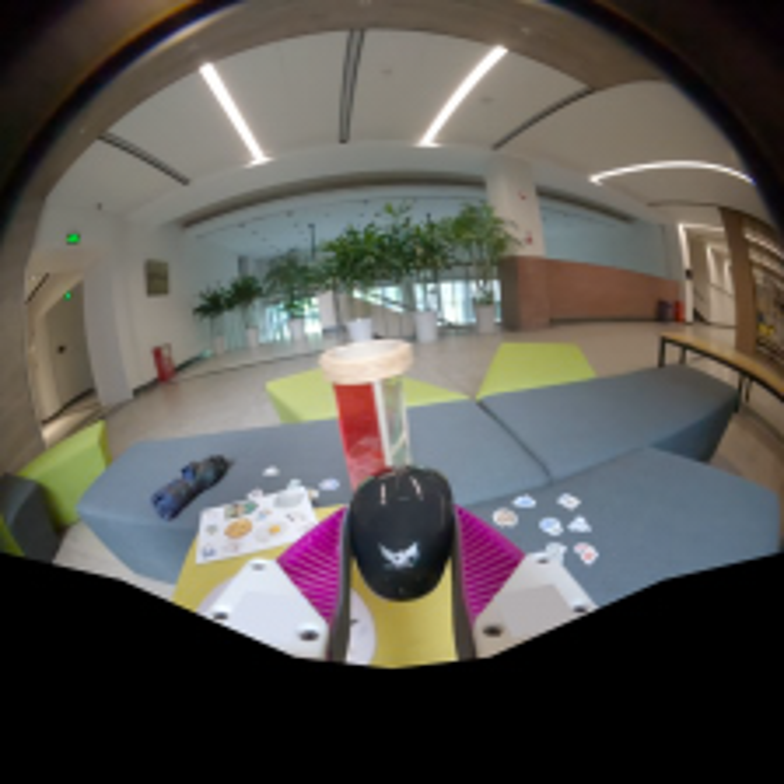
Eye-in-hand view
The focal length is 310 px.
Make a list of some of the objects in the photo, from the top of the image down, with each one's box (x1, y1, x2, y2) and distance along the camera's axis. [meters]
green potted plant: [448, 203, 518, 332], 3.759 m
green potted plant: [262, 252, 318, 340], 5.502 m
green potted plant: [228, 276, 266, 350], 5.545 m
green potted plant: [192, 287, 231, 354], 5.481 m
yellow-green ottoman: [476, 343, 595, 399], 1.278 m
yellow-green ottoman: [266, 368, 466, 424], 1.170 m
sticker sheet: [196, 486, 318, 564], 0.428 m
small sticker: [556, 494, 581, 511], 0.444 m
small sticker: [494, 508, 518, 528], 0.451 m
small sticker: [539, 518, 564, 536], 0.402 m
small sticker: [574, 542, 598, 567], 0.336 m
small sticker: [546, 542, 567, 560], 0.354 m

